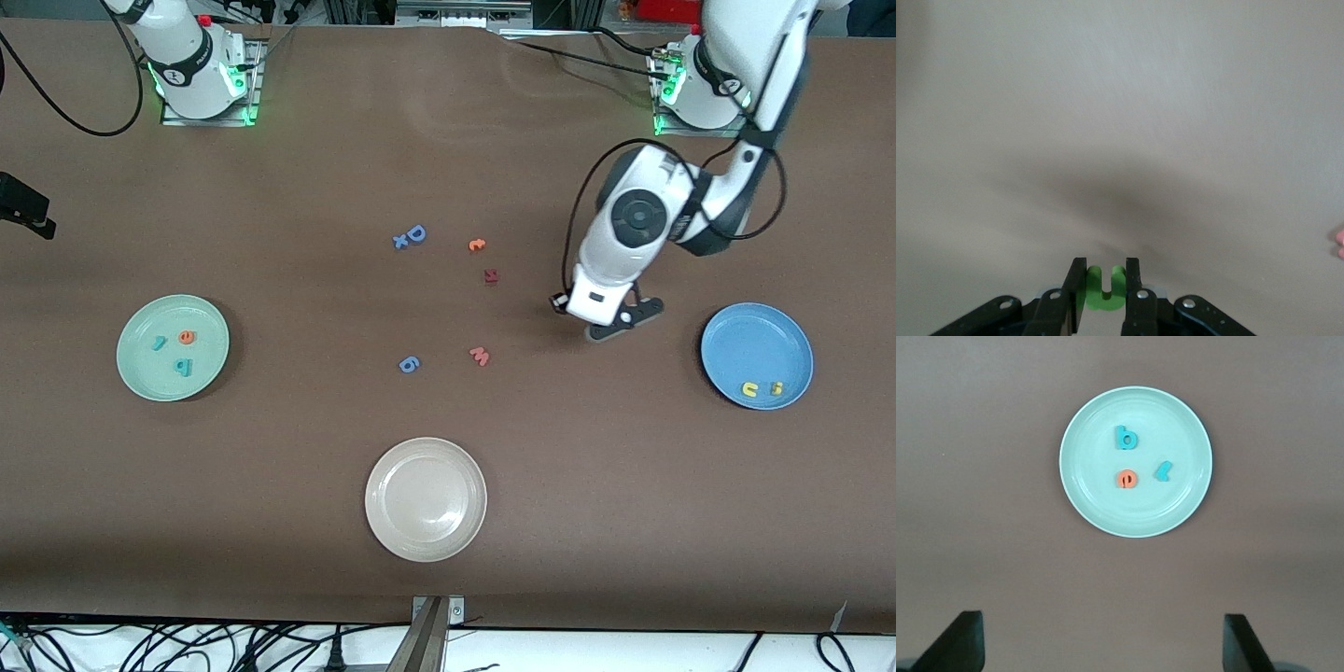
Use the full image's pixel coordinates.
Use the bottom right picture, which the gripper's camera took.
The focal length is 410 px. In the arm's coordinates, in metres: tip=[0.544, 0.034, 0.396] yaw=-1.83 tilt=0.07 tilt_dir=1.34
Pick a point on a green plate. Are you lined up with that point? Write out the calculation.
Green plate: pixel (1137, 519)
Going straight down, the gripper lands at: (1143, 483)
Error right in the image ≈ -0.008 m
Error up in the image ≈ -0.048 m
Image right, in the arm's axes = (cos(yaw), sin(yaw)) = (cos(-1.83), sin(-1.83)) = (-0.256, -0.967)
Image up, in the arm's axes = (-sin(yaw), cos(yaw)) = (0.967, -0.256)
Move = error right × image right + error up × image up = -0.008 × (-0.256, -0.967) + (-0.048) × (0.967, -0.256) = (-0.044, 0.020) m
Target = tip + move = (0.544, 0.034) + (-0.044, 0.020) = (0.500, 0.054) m
Distance to move = √((-0.044)² + 0.020²) = 0.048 m
Lined up (within 0.02 m)? 0.048 ≥ 0.02, so no
